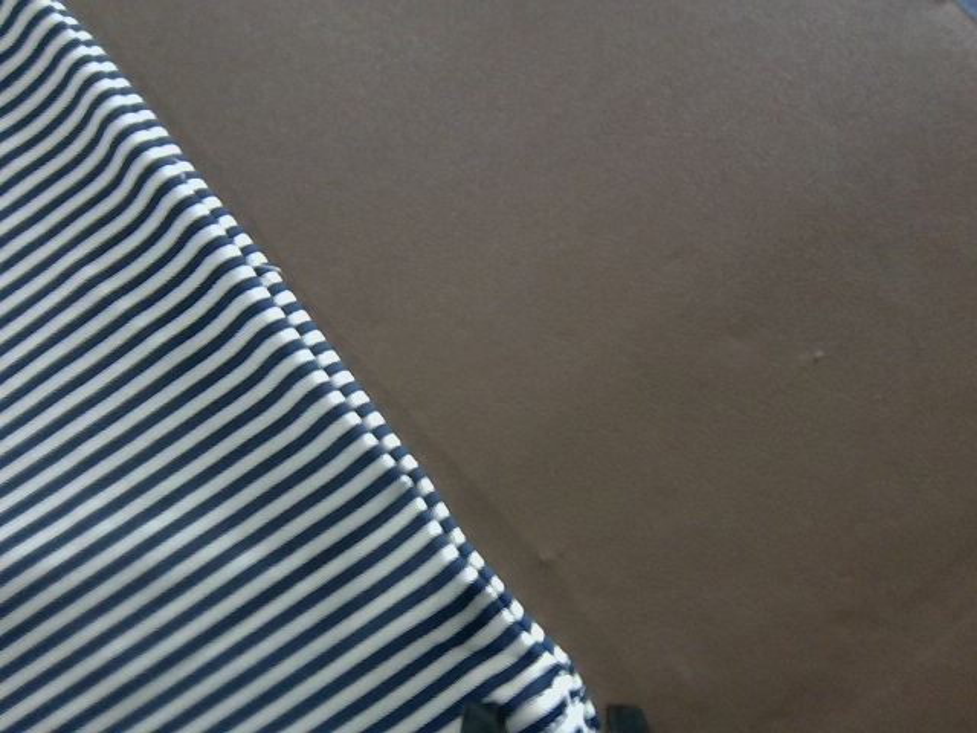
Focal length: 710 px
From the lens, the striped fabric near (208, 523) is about 0.163 m away.
